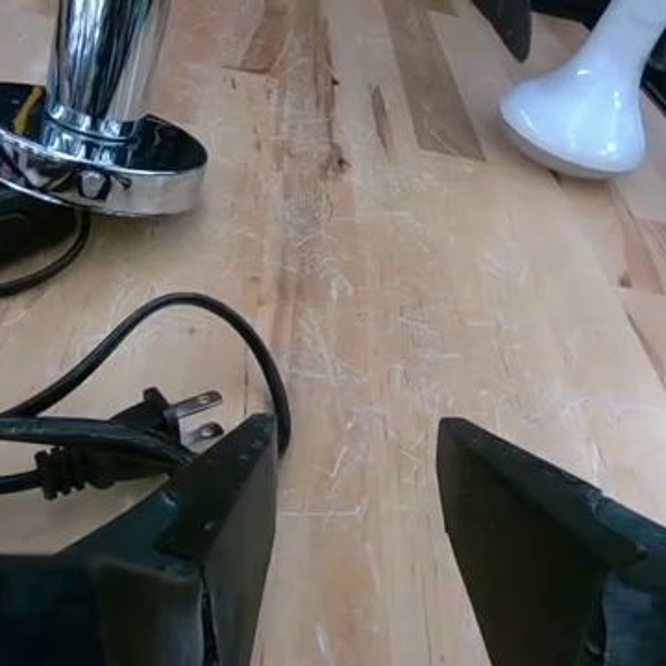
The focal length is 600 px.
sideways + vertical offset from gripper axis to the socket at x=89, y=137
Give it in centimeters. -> Left 8.6 centimeters, up 5.0 centimeters.
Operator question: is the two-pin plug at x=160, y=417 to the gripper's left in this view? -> Yes.
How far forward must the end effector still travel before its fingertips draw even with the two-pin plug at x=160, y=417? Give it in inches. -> 1.9 inches.
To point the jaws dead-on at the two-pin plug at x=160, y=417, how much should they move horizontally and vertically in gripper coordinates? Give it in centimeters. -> Left 4.5 centimeters, down 2.0 centimeters.
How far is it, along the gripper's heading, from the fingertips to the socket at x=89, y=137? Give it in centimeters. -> 14.6 centimeters.
